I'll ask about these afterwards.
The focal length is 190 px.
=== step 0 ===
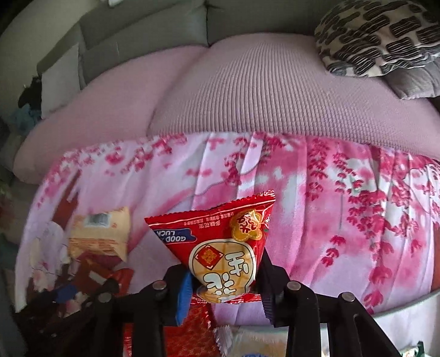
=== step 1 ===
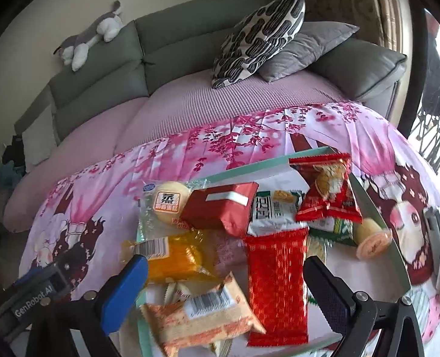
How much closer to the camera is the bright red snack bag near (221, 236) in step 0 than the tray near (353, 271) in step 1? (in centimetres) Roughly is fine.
6 cm
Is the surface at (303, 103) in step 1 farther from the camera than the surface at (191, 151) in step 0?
yes
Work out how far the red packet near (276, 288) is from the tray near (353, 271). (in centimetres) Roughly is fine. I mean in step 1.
10 cm
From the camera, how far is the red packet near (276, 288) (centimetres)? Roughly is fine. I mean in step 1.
13 cm
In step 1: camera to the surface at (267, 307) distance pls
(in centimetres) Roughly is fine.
13 cm
